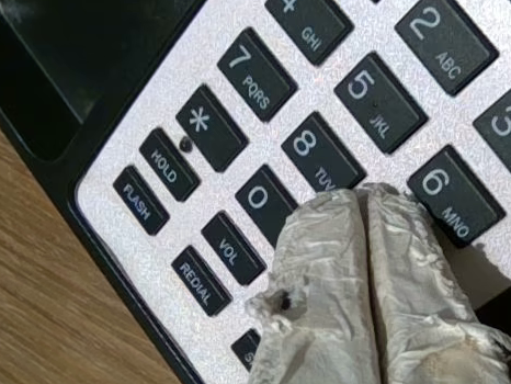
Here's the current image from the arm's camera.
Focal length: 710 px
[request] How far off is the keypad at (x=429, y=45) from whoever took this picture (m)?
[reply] In this image, the depth of the keypad at (x=429, y=45) is roughly 0.107 m.
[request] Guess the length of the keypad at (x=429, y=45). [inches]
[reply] At its longest, the keypad at (x=429, y=45) measures roughly 0.6 in.
